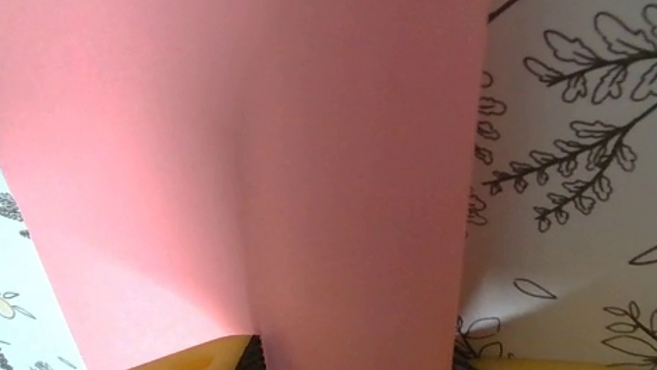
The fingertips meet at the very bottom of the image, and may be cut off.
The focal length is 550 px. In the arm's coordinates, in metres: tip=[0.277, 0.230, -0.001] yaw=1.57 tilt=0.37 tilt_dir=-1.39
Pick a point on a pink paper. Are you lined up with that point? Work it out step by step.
Pink paper: pixel (212, 18)
Spot straight below the gripper: (376, 356)
Gap right in the image ~ -0.021 m
Gap up in the image ~ 0.057 m
Image right, in the arm's axes = (cos(yaw), sin(yaw)) = (cos(1.57), sin(1.57)) = (0.001, 1.000)
Image up, in the arm's axes = (-sin(yaw), cos(yaw)) = (-1.000, 0.001)
Move = gap right * image right + gap up * image up = -0.021 * (0.001, 1.000) + 0.057 * (-1.000, 0.001) = (-0.057, -0.021) m
New position = tip + move = (0.277, 0.230) + (-0.057, -0.021) = (0.220, 0.209) m
Length of the move = sqrt((-0.057)**2 + (-0.021)**2) = 0.061 m
Lined up (within 0.02 m)? 0.061 >= 0.02, so no
